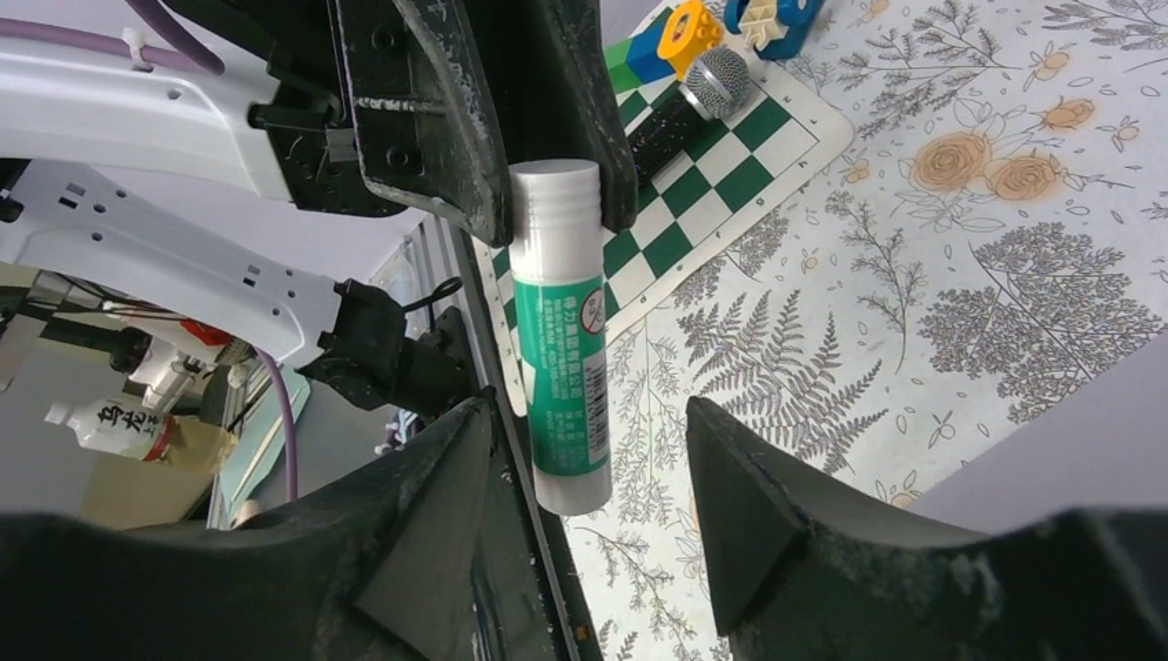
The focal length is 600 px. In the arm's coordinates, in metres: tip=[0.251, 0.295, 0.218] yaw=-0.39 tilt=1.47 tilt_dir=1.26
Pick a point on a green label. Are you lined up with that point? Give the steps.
Green label: pixel (558, 317)
Going straight down, the gripper lands at: (586, 410)
Error right in the image ≈ 0.019 m, ignoring height (the point only appears left of the landing spot because of the viewpoint)
Error up in the image ≈ 0.004 m
Image right, in the arm's axes = (cos(yaw), sin(yaw)) = (cos(-0.39), sin(-0.39)) = (0.925, -0.380)
Image up, in the arm's axes = (-sin(yaw), cos(yaw)) = (0.380, 0.925)
Move = error right × image right + error up × image up = 0.019 × (0.925, -0.380) + 0.004 × (0.380, 0.925) = (0.019, -0.004) m
New position = tip + move = (0.251, 0.295) + (0.019, -0.004) = (0.270, 0.291) m
Length of the move = √(0.019² + (-0.004)²) = 0.019 m
Lined up (within 0.02 m)? 0.019 < 0.02, so yes
